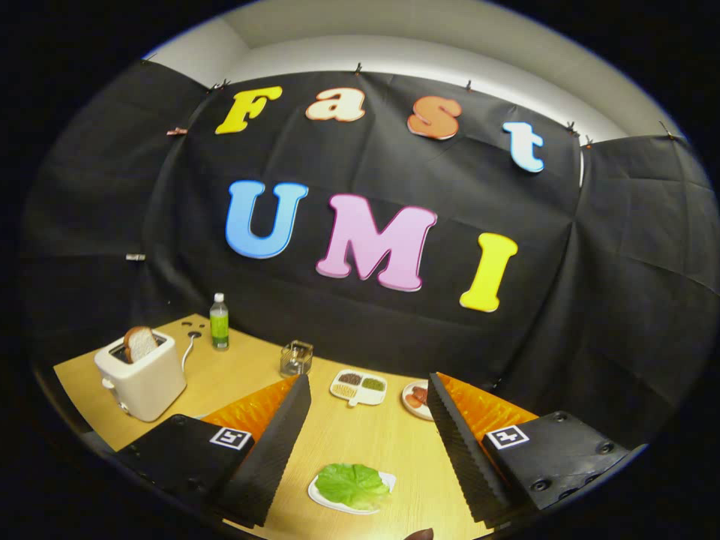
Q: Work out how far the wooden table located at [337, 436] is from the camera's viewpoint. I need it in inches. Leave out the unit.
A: 16.6
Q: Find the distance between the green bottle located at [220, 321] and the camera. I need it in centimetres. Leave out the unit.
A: 67.1
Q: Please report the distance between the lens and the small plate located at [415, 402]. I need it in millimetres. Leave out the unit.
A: 558
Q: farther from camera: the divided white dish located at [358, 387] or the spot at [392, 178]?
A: spot at [392, 178]
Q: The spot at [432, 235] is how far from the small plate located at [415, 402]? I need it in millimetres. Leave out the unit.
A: 587
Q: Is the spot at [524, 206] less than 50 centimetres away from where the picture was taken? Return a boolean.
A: false
